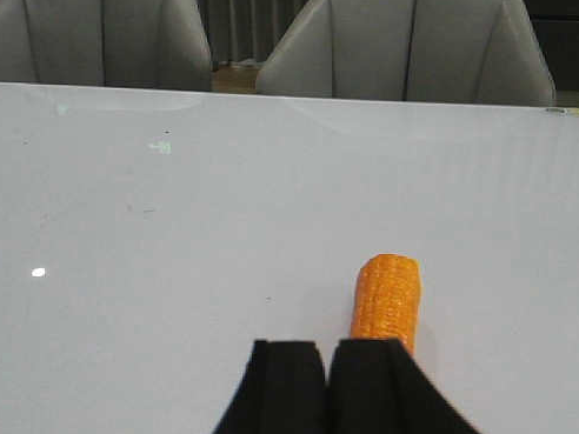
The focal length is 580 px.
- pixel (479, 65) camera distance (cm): 92.7
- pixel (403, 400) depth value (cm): 9.1
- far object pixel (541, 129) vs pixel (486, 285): pixel (541, 129)
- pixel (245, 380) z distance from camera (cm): 10.1
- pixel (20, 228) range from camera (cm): 52.5
